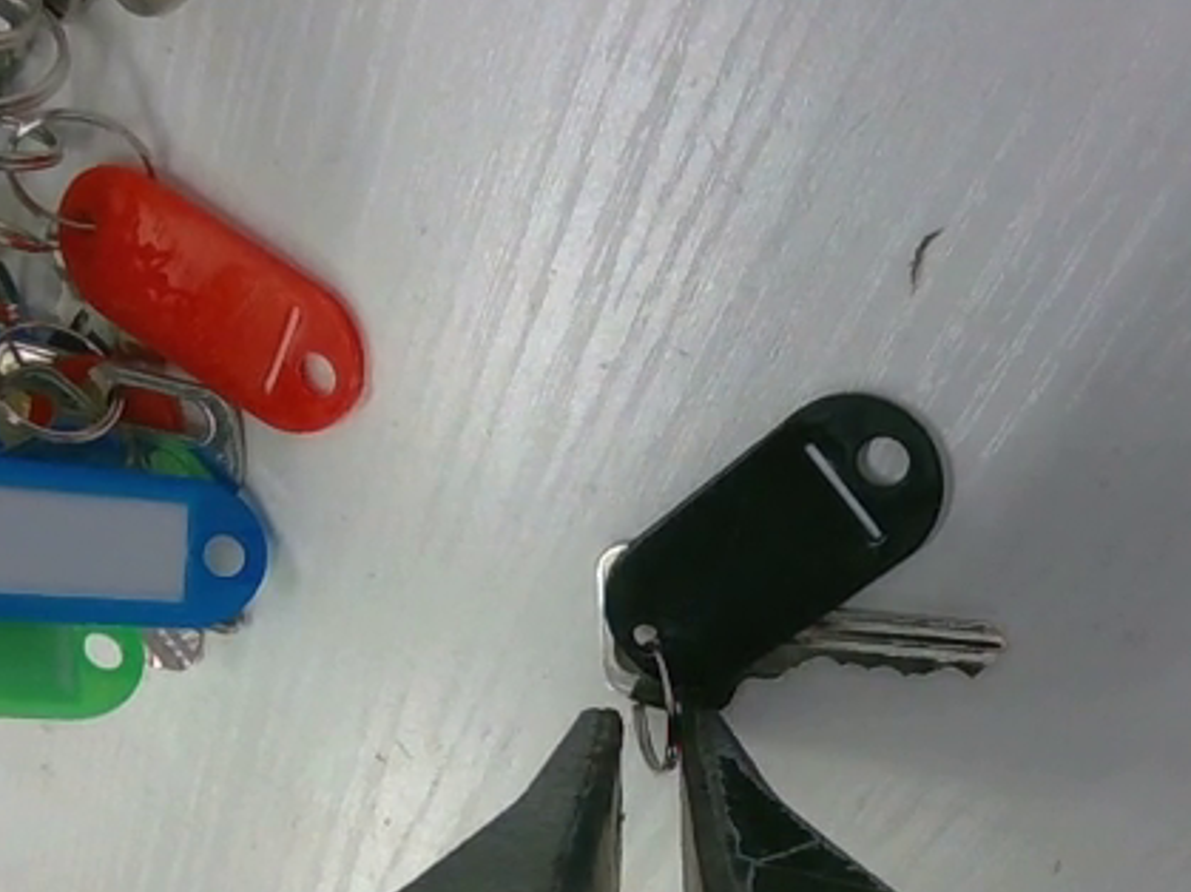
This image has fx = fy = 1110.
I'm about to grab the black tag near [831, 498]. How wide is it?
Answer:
Roughly 2.1 cm.
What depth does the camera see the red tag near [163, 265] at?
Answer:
Roughly 15.0 cm.
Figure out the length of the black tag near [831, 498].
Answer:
Roughly 4.8 cm.
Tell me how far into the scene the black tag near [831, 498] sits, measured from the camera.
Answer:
Roughly 13.4 cm.
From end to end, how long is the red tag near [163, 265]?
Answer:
Roughly 4.8 cm.
